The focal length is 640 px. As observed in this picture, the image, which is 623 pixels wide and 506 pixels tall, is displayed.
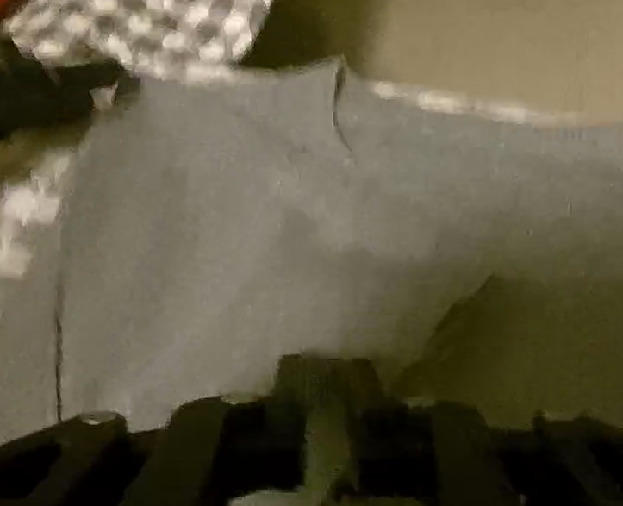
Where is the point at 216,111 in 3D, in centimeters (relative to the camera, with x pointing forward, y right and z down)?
(29.4, -4.4, -6.6)

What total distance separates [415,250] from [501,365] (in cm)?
5.5

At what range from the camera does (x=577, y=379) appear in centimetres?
17.8

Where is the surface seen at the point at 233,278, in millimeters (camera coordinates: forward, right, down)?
(238, -29, 10)

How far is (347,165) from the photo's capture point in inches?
10.31

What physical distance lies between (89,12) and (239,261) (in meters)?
0.312

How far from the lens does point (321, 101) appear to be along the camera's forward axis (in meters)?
0.284

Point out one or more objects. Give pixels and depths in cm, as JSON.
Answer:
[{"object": "grey-blue garment", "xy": [570, 230], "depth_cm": 21.2}]

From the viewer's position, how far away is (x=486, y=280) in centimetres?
21.0

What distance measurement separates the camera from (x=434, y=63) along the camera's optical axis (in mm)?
949

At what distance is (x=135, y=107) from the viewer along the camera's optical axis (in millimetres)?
311

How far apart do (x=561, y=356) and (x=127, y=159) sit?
0.210 meters

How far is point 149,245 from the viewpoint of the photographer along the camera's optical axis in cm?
25.8

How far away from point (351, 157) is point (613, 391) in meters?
0.142

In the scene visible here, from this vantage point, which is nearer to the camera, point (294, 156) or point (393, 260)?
point (393, 260)

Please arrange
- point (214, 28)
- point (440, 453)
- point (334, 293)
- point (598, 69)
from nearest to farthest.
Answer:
point (440, 453) < point (334, 293) < point (214, 28) < point (598, 69)

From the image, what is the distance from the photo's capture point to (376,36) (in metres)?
1.016

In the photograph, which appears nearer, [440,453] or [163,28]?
[440,453]
